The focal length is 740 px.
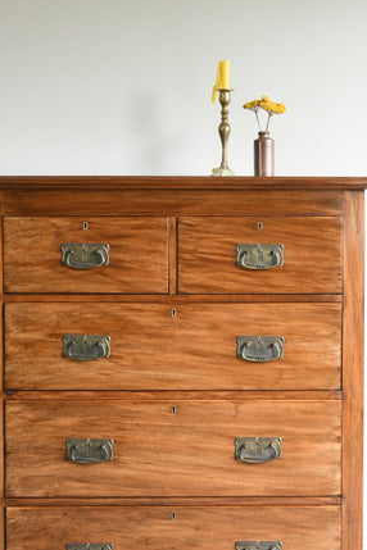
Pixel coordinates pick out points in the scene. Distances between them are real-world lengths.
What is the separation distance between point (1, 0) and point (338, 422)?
1.86m

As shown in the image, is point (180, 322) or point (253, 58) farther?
point (253, 58)

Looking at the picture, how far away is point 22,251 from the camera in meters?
2.10

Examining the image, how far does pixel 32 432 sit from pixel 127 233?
2.08 ft

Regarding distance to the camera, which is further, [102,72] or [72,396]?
[102,72]

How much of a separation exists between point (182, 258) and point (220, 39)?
99 cm

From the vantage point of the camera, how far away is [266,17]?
2.68 metres

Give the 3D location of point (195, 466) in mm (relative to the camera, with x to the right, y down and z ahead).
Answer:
(35, 550, 2113)

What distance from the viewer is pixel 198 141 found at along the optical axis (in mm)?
2677

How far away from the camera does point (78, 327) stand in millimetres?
2104

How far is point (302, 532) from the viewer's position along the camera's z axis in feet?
6.96

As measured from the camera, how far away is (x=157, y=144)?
8.77ft

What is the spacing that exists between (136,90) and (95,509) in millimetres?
1457

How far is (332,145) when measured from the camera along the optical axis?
270 cm

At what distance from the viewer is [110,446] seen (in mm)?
2095

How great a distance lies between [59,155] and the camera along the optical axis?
105 inches

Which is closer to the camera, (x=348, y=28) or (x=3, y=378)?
(x=3, y=378)

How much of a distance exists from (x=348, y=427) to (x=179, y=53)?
4.71 ft

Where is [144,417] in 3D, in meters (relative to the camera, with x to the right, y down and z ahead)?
(-0.11, 0.41, 2.11)

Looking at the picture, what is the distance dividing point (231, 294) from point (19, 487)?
0.83m

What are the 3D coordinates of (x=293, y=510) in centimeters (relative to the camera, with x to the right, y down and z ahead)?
(32, 68, 212)
